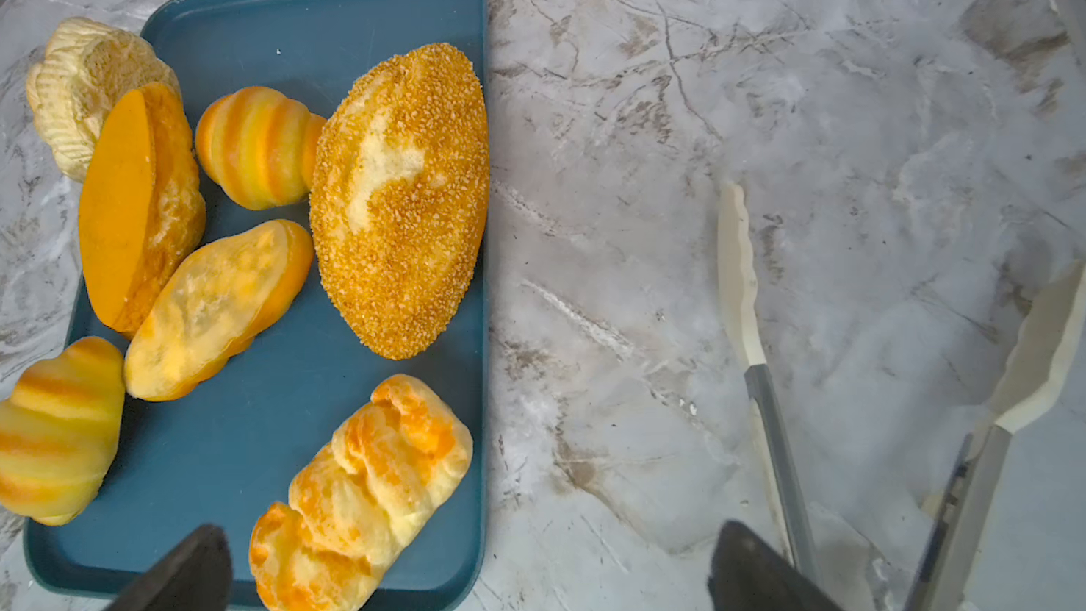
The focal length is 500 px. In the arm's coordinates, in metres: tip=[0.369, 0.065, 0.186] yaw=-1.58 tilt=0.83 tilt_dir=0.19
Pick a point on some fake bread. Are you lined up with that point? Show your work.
Fake bread: pixel (401, 196)
Going straight down, the gripper lands at: (534, 492)
Error right in the picture ≈ -0.052 m
Error up in the picture ≈ 0.127 m
Picture right, in the arm's axes = (cos(yaw), sin(yaw)) = (cos(-1.58), sin(-1.58)) = (-0.009, -1.000)
Picture up, in the arm's axes = (-sin(yaw), cos(yaw)) = (1.000, -0.009)
Move = error right × picture right + error up × picture up = -0.052 × (-0.009, -1.000) + 0.127 × (1.000, -0.009) = (0.127, 0.051) m
Target = tip + move = (0.369, 0.065) + (0.127, 0.051) = (0.496, 0.116) m
Length of the move = √(0.127² + 0.051²) = 0.137 m
Lined up (within 0.02 m)? 0.137 ≥ 0.02, so no
